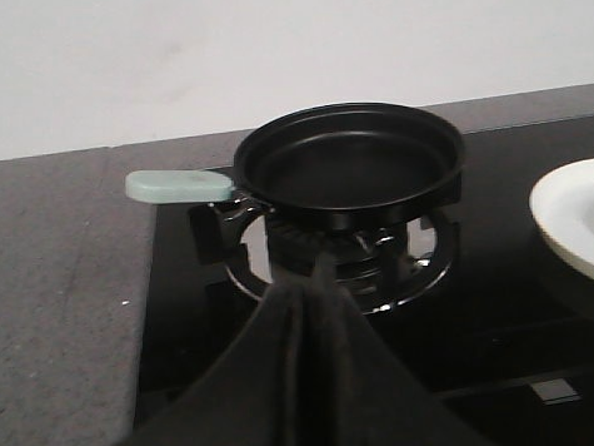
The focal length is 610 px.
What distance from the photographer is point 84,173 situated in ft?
2.113

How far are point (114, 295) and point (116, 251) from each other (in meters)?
0.061

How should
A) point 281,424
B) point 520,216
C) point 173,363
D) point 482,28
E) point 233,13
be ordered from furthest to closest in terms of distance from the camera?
1. point 482,28
2. point 233,13
3. point 520,216
4. point 173,363
5. point 281,424

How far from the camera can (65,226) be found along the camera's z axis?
0.556 metres

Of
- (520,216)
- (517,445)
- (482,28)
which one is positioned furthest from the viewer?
(482,28)

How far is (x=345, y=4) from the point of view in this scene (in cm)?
64.9

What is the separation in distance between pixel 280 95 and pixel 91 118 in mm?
210

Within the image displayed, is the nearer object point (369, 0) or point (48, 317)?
point (48, 317)

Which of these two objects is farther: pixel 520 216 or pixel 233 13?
pixel 233 13

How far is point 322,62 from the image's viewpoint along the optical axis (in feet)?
2.235

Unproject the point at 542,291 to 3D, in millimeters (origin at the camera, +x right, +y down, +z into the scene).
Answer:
(168, 46, 420)

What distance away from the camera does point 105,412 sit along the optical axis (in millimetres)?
371

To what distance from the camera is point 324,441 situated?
8.7 cm

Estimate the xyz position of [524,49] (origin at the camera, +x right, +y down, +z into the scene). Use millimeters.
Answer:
(268, -204, 709)

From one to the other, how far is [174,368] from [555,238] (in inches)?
10.82

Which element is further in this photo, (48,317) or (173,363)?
(48,317)

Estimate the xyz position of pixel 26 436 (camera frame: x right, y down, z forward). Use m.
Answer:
(-0.153, 0.120, 0.362)

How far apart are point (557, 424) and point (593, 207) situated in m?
0.224

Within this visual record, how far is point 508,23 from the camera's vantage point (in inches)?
27.10

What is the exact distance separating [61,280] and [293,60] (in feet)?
1.125

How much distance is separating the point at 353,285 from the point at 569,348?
0.139 m

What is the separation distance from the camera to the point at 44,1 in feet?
1.989

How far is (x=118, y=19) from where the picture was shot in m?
0.626
